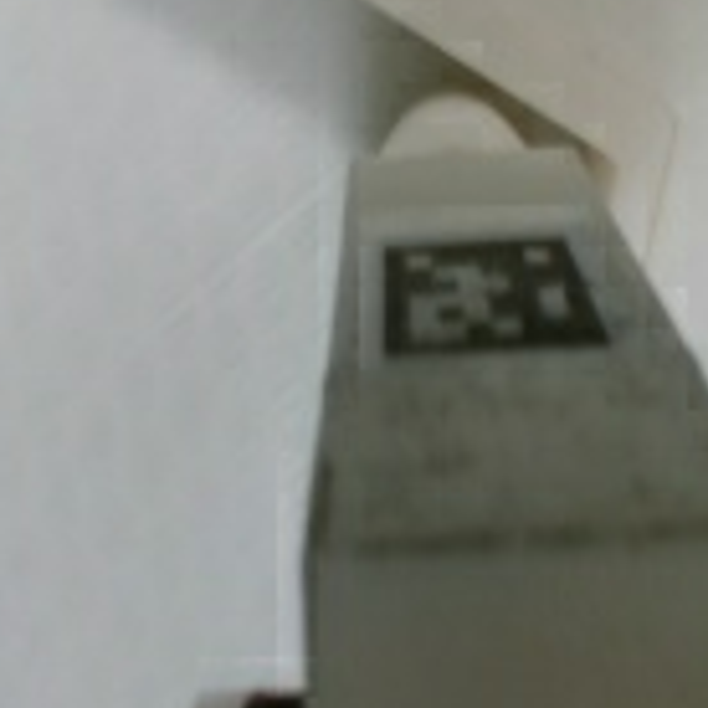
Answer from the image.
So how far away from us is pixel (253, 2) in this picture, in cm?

14.1 cm

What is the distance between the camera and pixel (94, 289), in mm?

151 mm

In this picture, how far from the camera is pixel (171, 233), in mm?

148 mm

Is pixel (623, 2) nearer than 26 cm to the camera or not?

yes

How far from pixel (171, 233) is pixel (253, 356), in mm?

19 mm

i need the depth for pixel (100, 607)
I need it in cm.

15.9 cm

